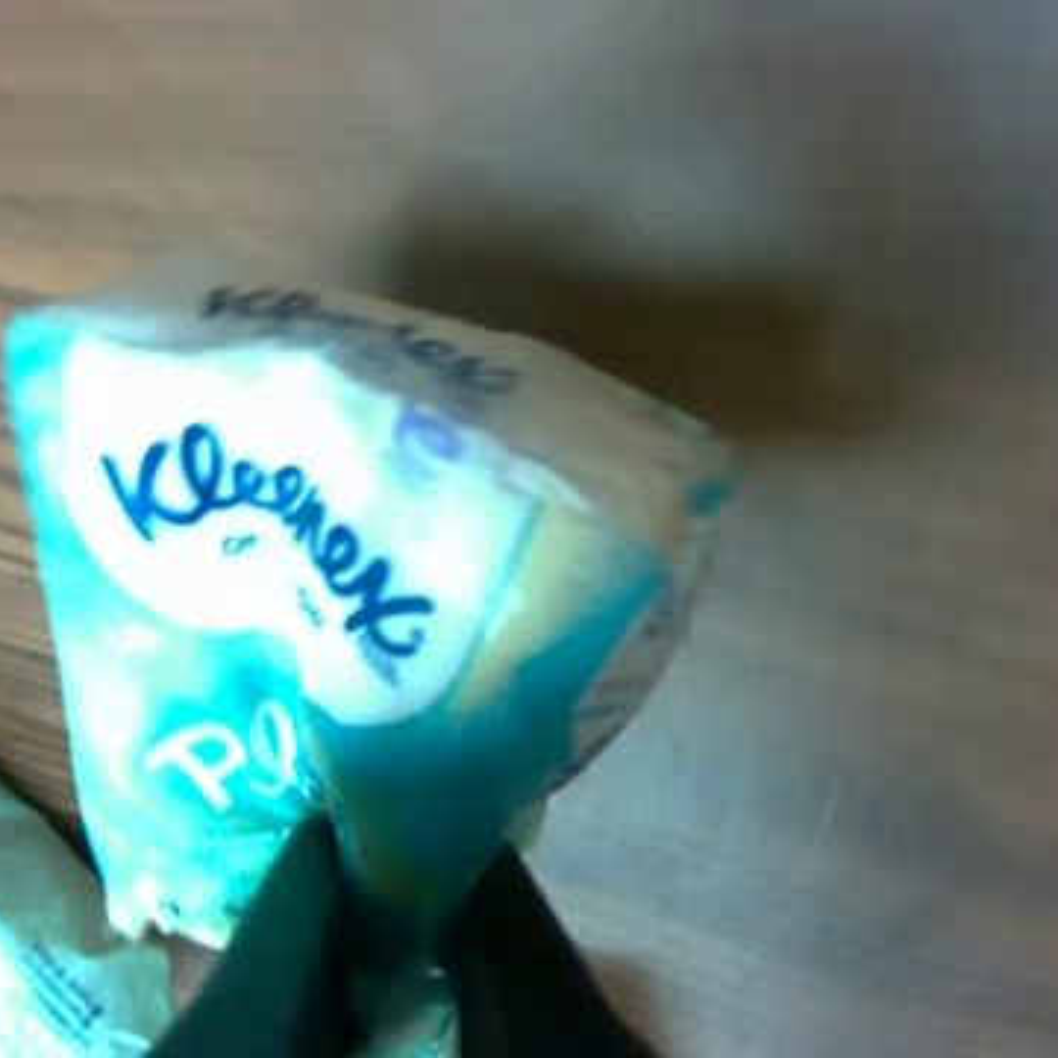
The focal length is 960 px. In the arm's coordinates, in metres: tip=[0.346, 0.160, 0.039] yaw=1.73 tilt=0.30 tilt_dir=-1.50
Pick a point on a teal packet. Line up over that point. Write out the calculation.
Teal packet: at (518, 495)
Where the gripper would land: (427, 875)
Offset right in the picture ≈ 0.009 m
Offset up in the picture ≈ 0.043 m
Picture right, in the arm's axes = (cos(yaw), sin(yaw)) = (cos(1.73), sin(1.73)) = (-0.159, 0.987)
Picture up, in the arm's axes = (-sin(yaw), cos(yaw)) = (-0.987, -0.159)
Move = offset right * picture right + offset up * picture up = 0.009 * (-0.159, 0.987) + 0.043 * (-0.987, -0.159) = (-0.044, 0.002) m
Goal = tip + move = (0.346, 0.160) + (-0.044, 0.002) = (0.302, 0.162) m
Distance to move = sqrt((-0.044)^2 + 0.002^2) = 0.044 m
Already lined up (within 0.02 m)? 0.044 >= 0.02, so no
